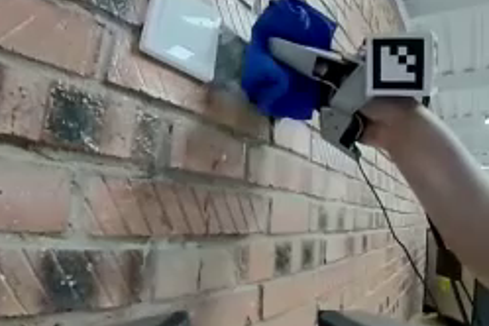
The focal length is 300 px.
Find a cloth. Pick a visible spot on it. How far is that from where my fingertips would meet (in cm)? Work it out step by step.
Where the fingertips would meet: pixel (264, 305), depth ≈ 11.0 cm
Cloth: pixel (283, 93), depth ≈ 36.0 cm
Ahead = object depth − fingertip depth = 36.0 − 11.0 = 25.0 cm
Right of the fingertips ≈ 4.2 cm
Down from the fingertips ≈ -14.8 cm
Distance = √(ahead² + right² + down²) = √(25.0² + 4.2² + (-14.8)²) = 29.4 cm
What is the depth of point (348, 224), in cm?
65.2
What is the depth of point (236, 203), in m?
0.35
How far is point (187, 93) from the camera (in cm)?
29.9
